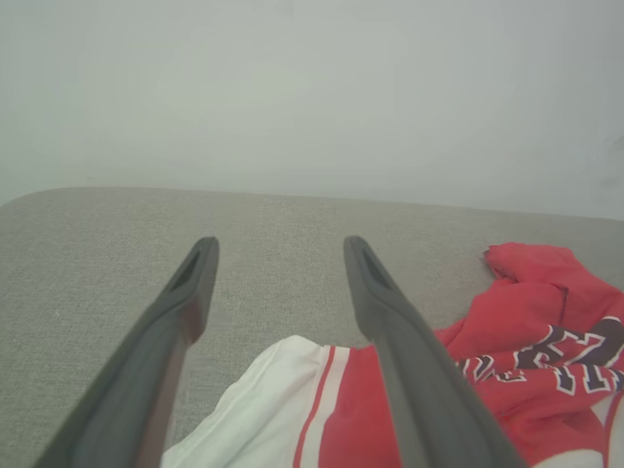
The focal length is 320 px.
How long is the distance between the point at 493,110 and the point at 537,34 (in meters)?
0.140

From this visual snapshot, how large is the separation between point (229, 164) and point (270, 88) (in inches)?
6.42

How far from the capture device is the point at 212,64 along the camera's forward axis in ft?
1.716

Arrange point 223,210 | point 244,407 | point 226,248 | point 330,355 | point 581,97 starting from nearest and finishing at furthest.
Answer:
1. point 244,407
2. point 330,355
3. point 226,248
4. point 223,210
5. point 581,97

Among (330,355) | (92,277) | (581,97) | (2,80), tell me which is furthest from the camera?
(581,97)

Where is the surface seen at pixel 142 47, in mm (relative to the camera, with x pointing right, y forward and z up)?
(-282, 498, 312)

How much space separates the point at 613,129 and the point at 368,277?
2.860 feet

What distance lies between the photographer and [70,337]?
0.750ft

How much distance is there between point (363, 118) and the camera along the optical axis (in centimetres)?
59.9

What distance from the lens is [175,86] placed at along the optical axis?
53.5 cm

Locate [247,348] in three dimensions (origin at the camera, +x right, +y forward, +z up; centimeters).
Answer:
(-4.9, 24.1, -8.6)

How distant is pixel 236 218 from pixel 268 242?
6.6 centimetres

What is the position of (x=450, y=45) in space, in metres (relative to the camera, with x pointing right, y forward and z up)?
(0.240, 0.549, 0.328)

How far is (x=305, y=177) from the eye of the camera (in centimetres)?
64.7

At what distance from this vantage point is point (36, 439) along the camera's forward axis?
0.172 meters

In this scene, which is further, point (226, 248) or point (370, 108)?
point (370, 108)

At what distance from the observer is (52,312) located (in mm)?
245

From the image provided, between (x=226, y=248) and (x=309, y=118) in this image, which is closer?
(x=226, y=248)

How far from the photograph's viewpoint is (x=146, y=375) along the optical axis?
0.196 ft

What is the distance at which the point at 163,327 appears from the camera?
0.068m

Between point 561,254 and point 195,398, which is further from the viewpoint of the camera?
point 561,254

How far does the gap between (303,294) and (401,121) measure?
0.452m

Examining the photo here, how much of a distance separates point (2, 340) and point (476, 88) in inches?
29.23
